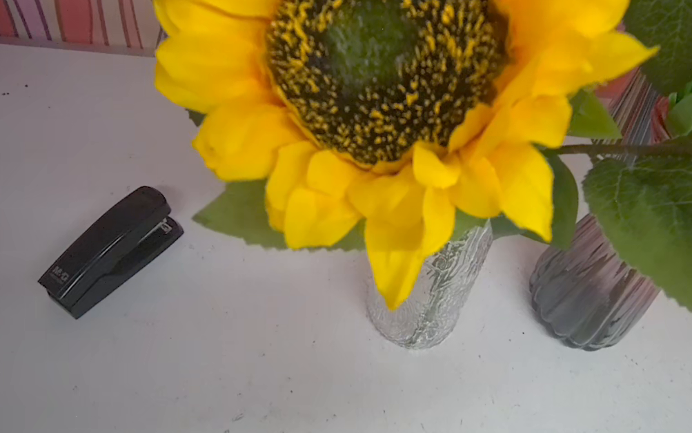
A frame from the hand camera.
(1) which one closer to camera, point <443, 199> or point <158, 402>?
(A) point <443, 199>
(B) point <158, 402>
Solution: A
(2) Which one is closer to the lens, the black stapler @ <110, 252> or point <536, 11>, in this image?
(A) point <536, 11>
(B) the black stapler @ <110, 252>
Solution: A
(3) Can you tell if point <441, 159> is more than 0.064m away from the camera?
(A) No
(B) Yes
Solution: B
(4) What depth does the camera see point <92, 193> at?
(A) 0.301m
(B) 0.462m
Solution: B
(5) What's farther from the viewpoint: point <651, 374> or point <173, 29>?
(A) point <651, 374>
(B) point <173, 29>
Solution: A
